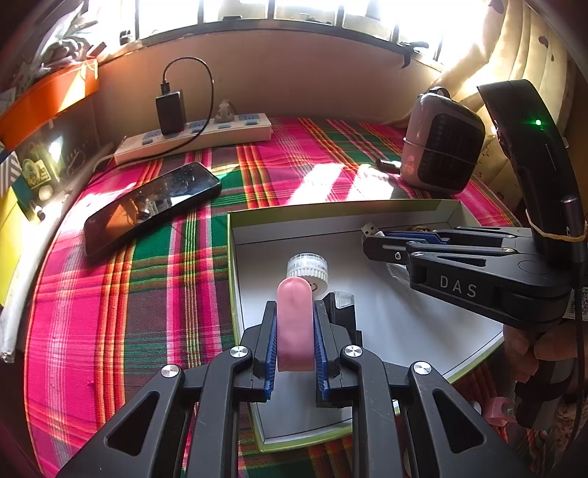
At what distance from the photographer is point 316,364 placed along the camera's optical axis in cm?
8.7

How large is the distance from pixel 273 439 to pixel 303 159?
0.29 metres

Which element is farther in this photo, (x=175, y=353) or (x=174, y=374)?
(x=175, y=353)

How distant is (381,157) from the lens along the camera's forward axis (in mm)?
321

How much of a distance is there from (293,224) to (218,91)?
379mm

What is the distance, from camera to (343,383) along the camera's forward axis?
6.5cm

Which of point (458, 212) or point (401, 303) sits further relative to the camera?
point (458, 212)

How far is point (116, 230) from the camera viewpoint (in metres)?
0.17

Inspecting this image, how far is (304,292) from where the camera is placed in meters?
0.11

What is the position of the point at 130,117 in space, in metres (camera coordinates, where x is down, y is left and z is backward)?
(-0.284, 0.350, -0.327)

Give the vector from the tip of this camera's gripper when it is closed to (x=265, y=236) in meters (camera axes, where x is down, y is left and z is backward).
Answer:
(-0.045, 0.022, -0.047)

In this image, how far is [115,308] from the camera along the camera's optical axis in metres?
0.13

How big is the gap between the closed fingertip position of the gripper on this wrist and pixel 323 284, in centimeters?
2.4

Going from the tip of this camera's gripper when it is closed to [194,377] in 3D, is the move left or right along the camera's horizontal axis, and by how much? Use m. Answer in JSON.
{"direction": "left", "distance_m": 0.035}

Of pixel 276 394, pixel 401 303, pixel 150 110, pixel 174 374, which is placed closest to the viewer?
pixel 174 374

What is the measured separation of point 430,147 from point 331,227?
17.0 cm

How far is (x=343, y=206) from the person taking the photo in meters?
0.17

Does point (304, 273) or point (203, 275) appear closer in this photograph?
point (304, 273)

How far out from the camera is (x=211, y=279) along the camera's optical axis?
0.520 ft

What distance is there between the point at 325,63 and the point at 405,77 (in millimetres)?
198

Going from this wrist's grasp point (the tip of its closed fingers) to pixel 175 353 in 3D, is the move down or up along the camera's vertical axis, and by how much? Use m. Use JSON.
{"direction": "down", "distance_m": 0.032}

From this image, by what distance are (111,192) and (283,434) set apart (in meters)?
0.32

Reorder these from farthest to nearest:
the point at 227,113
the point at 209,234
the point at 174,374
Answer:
the point at 227,113 > the point at 209,234 > the point at 174,374

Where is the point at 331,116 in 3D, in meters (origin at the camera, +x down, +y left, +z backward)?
(-0.297, -0.083, -0.438)

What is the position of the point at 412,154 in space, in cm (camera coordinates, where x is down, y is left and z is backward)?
(-11.8, -14.6, -23.5)

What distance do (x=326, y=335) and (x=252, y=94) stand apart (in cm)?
46.3

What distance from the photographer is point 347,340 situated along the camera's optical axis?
0.09 meters
